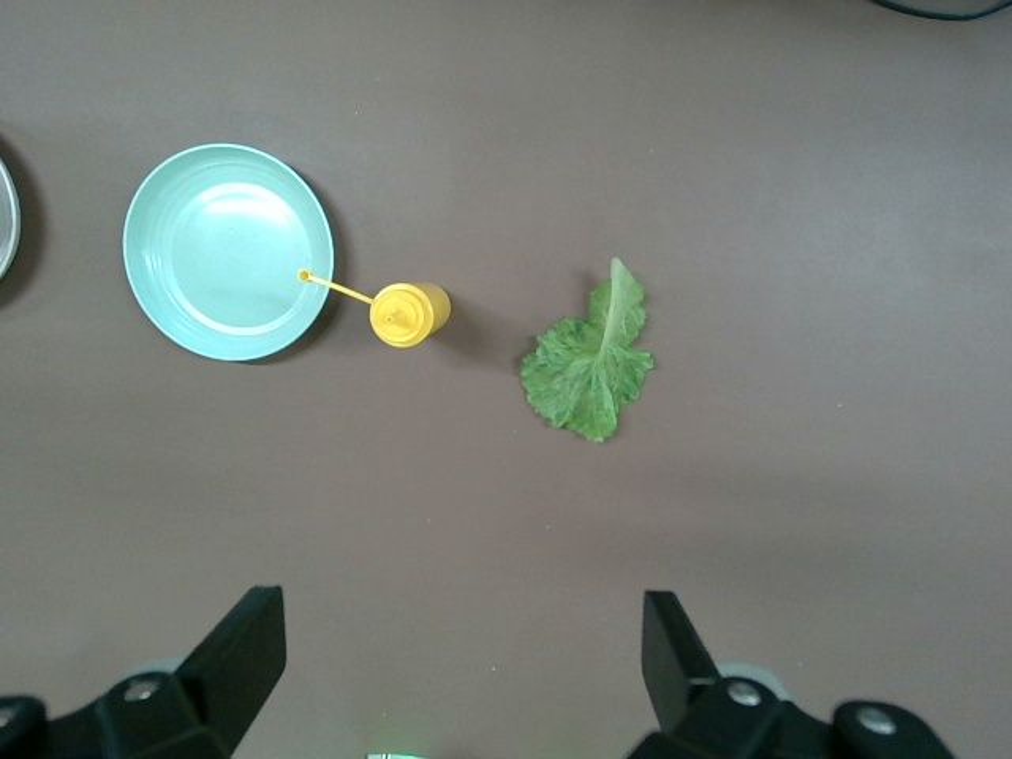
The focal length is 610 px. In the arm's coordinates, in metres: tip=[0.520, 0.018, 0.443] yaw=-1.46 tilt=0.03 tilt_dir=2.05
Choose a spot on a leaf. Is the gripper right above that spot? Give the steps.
Leaf: at (585, 370)
Going straight down, the gripper lands at: (508, 385)
Offset right in the image ≈ 0.075 m
Offset up in the image ≈ 0.015 m
Image right, in the arm's axes = (cos(yaw), sin(yaw)) = (cos(-1.46), sin(-1.46)) = (0.111, -0.994)
Image up, in the arm's axes = (-sin(yaw), cos(yaw)) = (0.994, 0.111)
Move = offset right × image right + offset up × image up = 0.075 × (0.111, -0.994) + 0.015 × (0.994, 0.111) = (0.023, -0.073) m
Goal = tip + move = (0.520, 0.018) + (0.023, -0.073) = (0.543, -0.055) m
Distance to move = √(0.023² + (-0.073)²) = 0.077 m
Lined up (within 0.02 m)? 0.077 ≥ 0.02, so no
